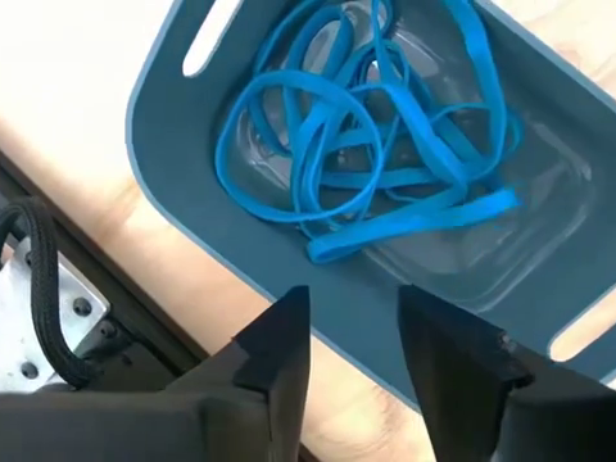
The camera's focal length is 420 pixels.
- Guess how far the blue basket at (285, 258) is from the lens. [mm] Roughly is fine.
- 147 millimetres
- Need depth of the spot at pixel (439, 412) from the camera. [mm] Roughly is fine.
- 79 millimetres
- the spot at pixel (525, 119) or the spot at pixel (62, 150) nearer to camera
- the spot at pixel (525, 119)
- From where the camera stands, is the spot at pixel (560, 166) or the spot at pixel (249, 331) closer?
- the spot at pixel (249, 331)
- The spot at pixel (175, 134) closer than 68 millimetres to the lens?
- nope
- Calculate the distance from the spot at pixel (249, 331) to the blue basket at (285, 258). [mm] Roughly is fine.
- 71 millimetres
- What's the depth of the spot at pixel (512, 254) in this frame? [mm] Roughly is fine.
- 163 millimetres
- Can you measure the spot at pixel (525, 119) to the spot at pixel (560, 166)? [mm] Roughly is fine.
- 22 millimetres
